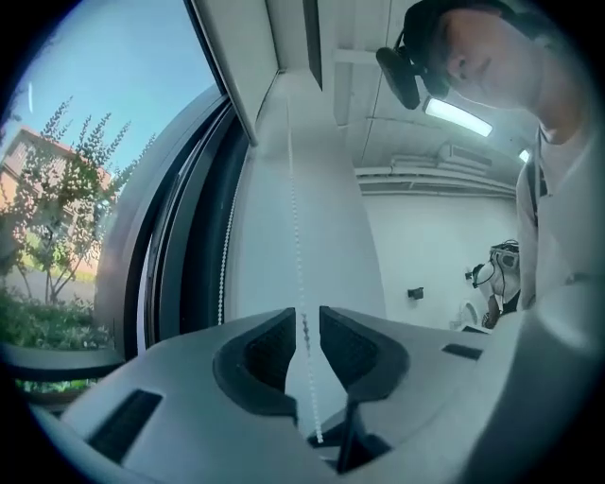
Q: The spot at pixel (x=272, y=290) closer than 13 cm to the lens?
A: no
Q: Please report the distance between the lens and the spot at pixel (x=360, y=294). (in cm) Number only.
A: 17.1
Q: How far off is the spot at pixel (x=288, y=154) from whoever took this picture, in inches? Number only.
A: 10.6
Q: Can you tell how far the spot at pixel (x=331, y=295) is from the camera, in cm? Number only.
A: 17.7
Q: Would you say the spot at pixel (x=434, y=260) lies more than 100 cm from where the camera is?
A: yes
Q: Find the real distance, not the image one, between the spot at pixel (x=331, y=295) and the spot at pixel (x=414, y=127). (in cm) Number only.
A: 213.3
